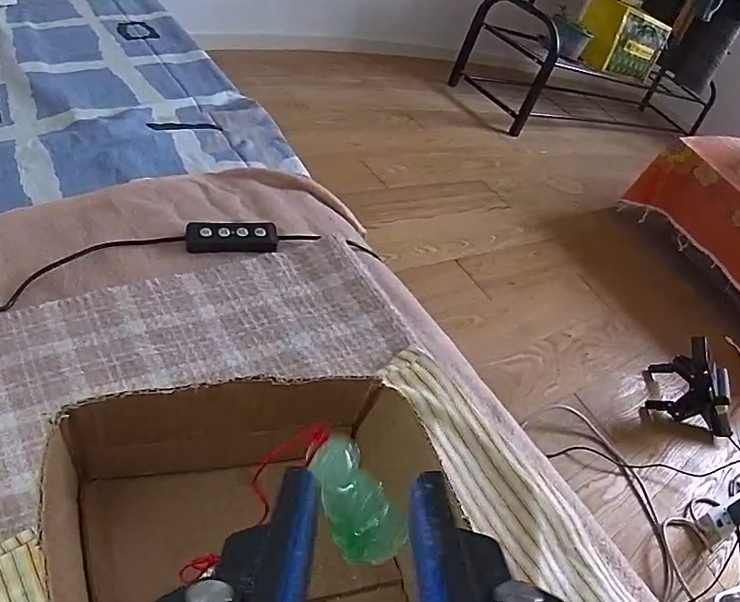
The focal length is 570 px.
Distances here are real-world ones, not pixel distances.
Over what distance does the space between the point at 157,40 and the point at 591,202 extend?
1.196 metres

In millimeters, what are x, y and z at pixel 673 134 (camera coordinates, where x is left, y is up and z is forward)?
(-1505, 853, 2463)

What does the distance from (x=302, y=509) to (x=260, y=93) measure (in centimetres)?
139.8

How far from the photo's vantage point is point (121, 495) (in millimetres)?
250

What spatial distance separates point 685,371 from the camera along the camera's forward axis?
961 mm

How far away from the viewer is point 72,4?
76.6 cm

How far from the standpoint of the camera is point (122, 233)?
389 mm

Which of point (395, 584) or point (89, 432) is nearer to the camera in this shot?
point (89, 432)

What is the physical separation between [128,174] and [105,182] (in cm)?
2.3

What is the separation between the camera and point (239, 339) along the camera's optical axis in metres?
0.353

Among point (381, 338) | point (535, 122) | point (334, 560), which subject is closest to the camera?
point (334, 560)

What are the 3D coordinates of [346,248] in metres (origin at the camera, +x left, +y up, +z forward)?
(0.017, 0.040, 0.431)

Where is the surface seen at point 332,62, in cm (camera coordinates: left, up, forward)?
(11.2, 73.3, 163.4)

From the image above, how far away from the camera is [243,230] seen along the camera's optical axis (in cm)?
41.6

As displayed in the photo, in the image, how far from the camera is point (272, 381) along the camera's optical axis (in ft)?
0.838

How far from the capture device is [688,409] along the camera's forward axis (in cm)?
89.9

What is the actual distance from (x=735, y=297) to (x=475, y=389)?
127.6cm

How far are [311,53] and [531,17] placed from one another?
726 mm

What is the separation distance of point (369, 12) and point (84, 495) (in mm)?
1765

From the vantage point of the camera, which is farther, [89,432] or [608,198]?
[608,198]

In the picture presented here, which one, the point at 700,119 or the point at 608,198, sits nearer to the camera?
the point at 608,198

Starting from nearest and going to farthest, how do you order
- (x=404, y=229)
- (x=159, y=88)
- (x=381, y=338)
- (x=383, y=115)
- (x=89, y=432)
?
(x=89, y=432), (x=381, y=338), (x=159, y=88), (x=404, y=229), (x=383, y=115)

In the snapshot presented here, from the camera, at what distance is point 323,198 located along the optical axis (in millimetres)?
507
